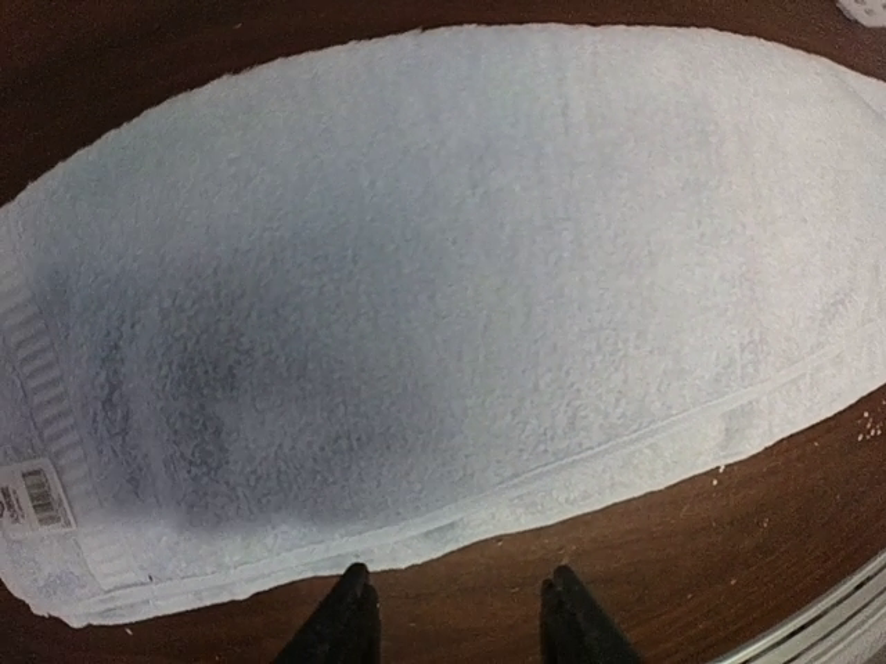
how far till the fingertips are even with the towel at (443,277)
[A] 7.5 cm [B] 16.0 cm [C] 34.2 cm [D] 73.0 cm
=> [A] 7.5 cm
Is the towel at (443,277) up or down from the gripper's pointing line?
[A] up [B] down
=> [A] up
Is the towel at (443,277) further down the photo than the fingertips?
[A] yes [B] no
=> [B] no
